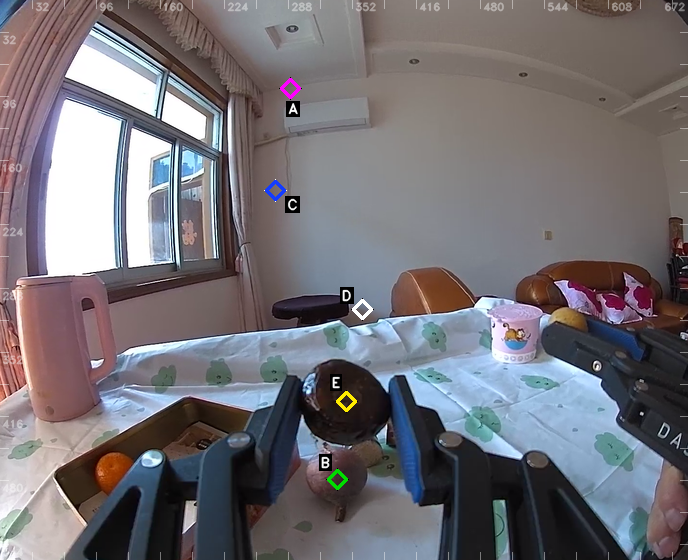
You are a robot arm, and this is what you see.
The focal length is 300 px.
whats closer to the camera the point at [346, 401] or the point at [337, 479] The point at [346, 401]
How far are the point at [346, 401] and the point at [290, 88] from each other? 10.6 ft
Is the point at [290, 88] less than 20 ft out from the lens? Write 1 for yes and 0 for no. 1
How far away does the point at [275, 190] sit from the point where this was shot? 8.7 ft
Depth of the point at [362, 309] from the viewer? 8.7 ft
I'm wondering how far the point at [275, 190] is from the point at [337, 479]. 9.0 ft
